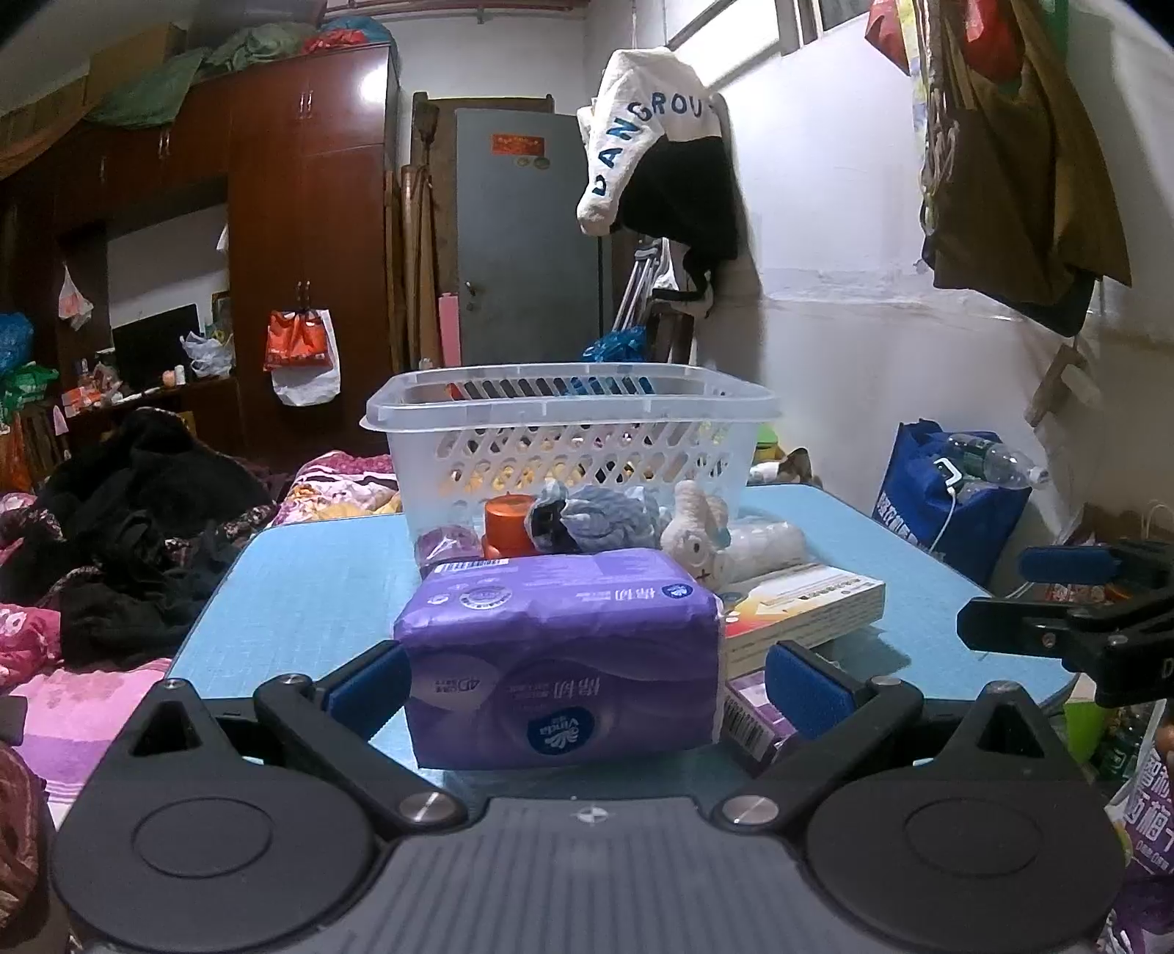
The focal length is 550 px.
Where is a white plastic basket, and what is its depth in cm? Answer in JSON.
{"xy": [470, 435], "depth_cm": 32.6}
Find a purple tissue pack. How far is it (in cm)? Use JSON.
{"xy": [540, 660], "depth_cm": 19.1}
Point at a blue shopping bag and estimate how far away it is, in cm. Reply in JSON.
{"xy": [915, 501], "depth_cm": 72.8}
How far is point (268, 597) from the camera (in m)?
0.35
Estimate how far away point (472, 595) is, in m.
0.20
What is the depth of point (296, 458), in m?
2.33
